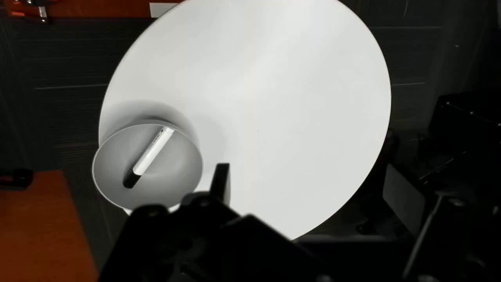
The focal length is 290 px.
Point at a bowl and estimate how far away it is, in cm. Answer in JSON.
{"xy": [176, 168], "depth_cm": 54.2}
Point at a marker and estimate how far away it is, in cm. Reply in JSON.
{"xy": [152, 152], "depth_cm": 49.0}
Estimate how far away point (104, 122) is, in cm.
47.7
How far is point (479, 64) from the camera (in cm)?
155.9
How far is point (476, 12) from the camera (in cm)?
140.6
